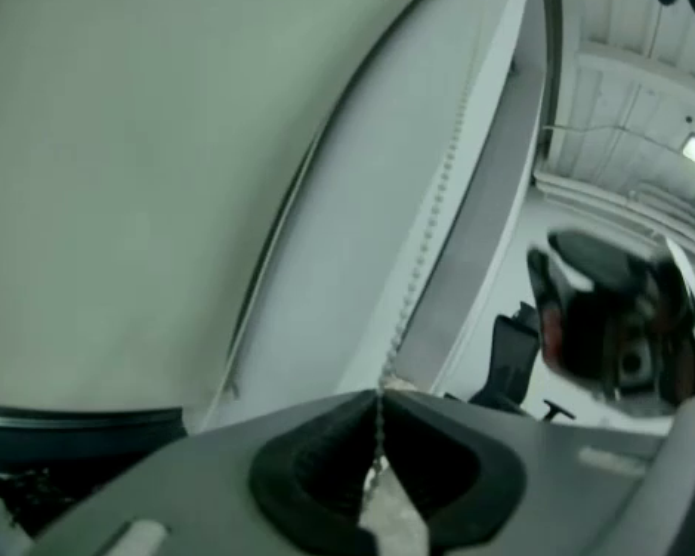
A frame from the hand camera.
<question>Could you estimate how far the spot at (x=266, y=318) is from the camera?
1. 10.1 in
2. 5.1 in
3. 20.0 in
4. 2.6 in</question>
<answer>1</answer>
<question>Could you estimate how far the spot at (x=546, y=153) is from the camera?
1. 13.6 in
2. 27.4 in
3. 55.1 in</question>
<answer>3</answer>
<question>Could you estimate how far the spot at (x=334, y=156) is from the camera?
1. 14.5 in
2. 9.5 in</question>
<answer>2</answer>
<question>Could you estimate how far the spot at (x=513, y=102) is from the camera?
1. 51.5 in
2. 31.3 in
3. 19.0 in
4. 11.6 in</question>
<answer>2</answer>
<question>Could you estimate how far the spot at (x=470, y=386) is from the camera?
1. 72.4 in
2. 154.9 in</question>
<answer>1</answer>
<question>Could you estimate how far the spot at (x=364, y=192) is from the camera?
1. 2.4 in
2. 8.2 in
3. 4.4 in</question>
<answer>2</answer>
